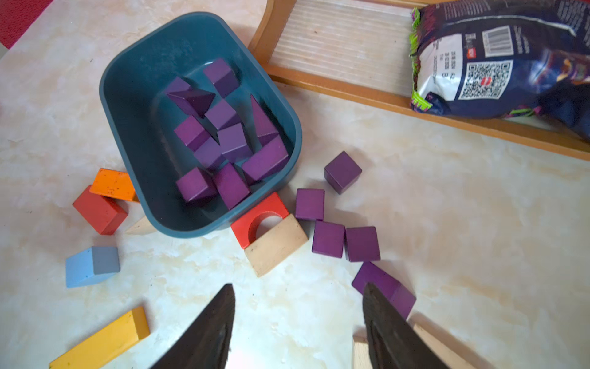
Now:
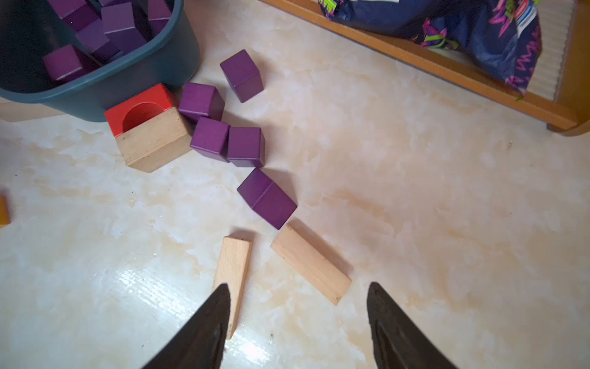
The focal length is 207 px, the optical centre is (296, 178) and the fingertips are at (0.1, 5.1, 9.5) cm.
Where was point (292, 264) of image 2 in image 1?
out of view
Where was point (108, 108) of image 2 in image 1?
[233, 222]
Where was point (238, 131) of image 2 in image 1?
[355, 232]
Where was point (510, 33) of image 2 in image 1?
out of view
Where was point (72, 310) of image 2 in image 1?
out of view
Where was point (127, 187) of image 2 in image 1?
[247, 289]
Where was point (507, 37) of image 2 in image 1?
out of view
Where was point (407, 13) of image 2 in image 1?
[507, 106]
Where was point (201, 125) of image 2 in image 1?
[318, 229]
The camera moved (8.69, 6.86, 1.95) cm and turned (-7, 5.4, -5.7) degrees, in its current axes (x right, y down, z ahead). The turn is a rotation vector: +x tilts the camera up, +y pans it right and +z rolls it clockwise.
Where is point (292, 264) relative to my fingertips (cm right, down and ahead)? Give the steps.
In image 1: out of view, so can't triangulate
Depth ≈ 18.5 cm
Right of the camera ≈ -0.3 cm
Down from the camera ≈ 7.2 cm
Offset = (right, down, depth) − fingertips = (-0.3, 7.2, 18.5) − (0.1, 5.1, 9.5) = (-0.4, 2.1, 9.0) cm
Would the fingertips close on that exact spot? no
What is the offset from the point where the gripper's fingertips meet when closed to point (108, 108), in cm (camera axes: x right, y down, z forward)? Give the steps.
In image 1: (233, 222)
Lens distortion: small
With the camera's turn undone = (233, 222) rotated by (7, -5.4, 5.7) degrees = (209, 190)
Shift in x = 209 − 108 = 101 px
Pixels from centre = 209 − 296 = -87 px
Depth = (focal length × move right − pixels from centre × move ahead) / shift = (207 × 8.69 − (-87) × 1.95) / 101 = (1798.83 − (-169.65)) / 101 = 1968.48 / 101 = 19.5 cm
Right of the camera ≈ -17.8 cm
Down from the camera ≈ -6.1 cm
Offset = (right, down, depth) − fingertips = (-17.8, -6.1, 19.5) − (0.1, 5.1, 9.5) = (-17.9, -11.2, 10.0) cm
Would the fingertips close on that exact spot? no
